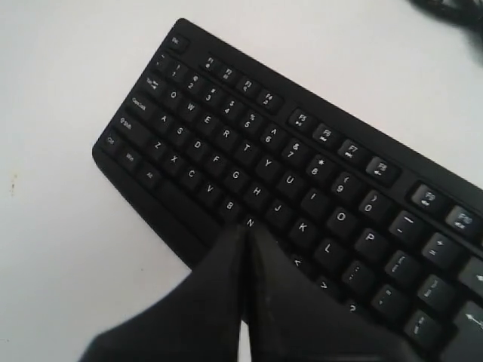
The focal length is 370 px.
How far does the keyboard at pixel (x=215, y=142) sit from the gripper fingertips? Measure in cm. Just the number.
15

